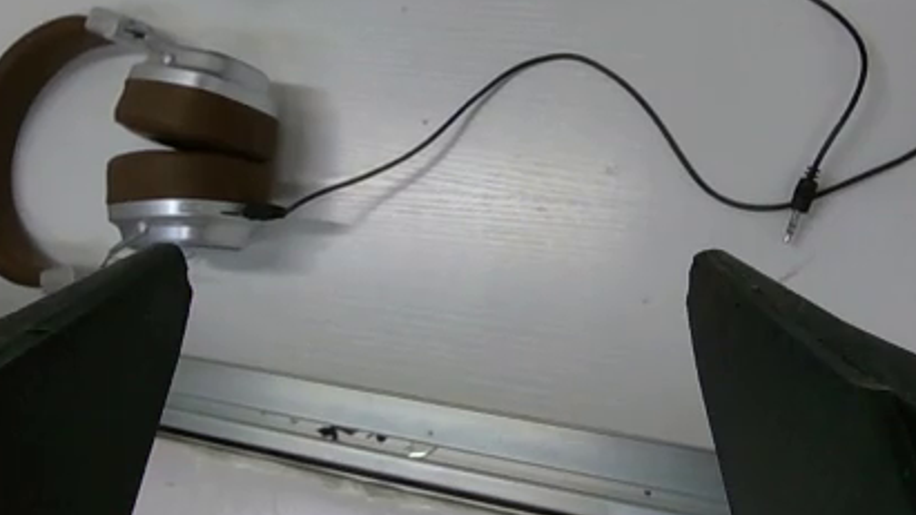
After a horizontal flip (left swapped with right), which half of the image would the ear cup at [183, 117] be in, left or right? right
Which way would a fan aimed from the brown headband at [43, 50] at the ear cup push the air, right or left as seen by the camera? right
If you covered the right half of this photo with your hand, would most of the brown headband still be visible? yes
